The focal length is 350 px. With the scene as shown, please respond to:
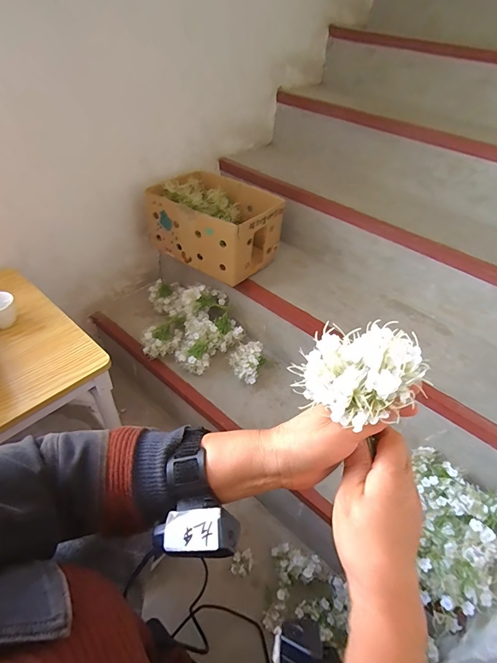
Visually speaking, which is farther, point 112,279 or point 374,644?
point 112,279

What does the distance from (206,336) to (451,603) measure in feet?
2.287

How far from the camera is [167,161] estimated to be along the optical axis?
1143 millimetres

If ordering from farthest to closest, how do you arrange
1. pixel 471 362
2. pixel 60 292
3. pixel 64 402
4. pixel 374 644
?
pixel 60 292 → pixel 471 362 → pixel 64 402 → pixel 374 644

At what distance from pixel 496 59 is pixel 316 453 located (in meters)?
1.276

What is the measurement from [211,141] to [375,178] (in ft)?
1.778

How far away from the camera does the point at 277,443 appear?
0.293 meters

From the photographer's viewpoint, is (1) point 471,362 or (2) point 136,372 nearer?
(1) point 471,362

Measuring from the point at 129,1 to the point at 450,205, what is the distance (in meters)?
0.891

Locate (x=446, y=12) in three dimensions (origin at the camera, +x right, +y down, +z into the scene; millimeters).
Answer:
(661, -1067, 1181)

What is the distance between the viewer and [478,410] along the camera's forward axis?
27.59 inches

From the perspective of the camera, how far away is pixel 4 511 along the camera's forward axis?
0.785 ft

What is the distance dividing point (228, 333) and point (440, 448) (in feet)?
1.827

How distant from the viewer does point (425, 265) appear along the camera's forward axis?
2.741ft

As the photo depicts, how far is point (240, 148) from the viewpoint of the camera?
4.045 ft

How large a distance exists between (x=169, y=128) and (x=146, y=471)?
1.048 m

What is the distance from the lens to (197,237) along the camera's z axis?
0.882 m

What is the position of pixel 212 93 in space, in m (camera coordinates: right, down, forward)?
(-0.109, -0.714, 1.059)

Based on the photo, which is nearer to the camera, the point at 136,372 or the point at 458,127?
the point at 136,372

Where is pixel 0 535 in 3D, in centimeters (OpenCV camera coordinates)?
(-17.0, 14.0, 24.2)

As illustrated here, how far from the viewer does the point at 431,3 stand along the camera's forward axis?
3.905ft

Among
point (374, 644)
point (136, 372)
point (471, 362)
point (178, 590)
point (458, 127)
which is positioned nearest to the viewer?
point (374, 644)

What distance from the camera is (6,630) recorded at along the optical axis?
184 mm
